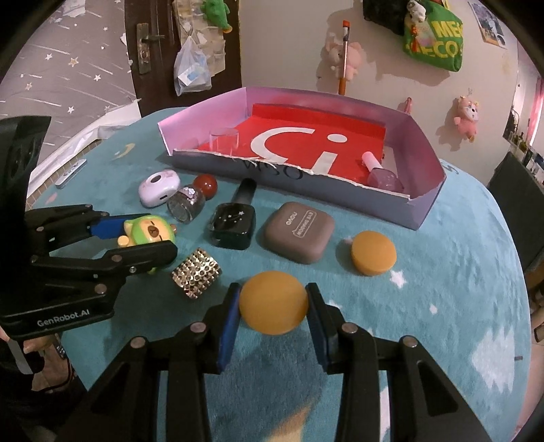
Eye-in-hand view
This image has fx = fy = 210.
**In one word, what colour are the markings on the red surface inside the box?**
White

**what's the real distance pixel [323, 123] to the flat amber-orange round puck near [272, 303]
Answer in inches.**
12.5 in

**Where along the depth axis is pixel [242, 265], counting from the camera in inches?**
5.9 in

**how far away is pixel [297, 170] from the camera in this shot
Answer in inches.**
6.6 in

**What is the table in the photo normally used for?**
It is normally used for supporting objects on a raised, flat surface.

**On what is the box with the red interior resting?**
On the blue table

